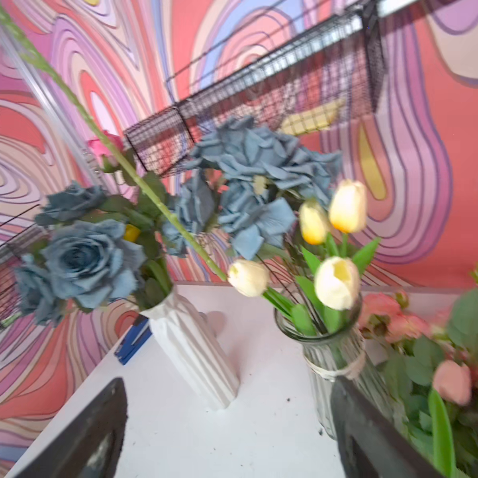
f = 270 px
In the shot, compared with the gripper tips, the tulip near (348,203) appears higher.
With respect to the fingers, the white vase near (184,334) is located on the left.
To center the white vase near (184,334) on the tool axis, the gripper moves 7.6 cm to the left and 22.7 cm down.
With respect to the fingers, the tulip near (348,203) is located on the right.
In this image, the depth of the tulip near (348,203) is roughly 24.4 cm.
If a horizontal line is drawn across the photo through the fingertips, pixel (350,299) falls above it.
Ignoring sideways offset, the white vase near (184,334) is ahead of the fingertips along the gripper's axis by 25.2 cm.
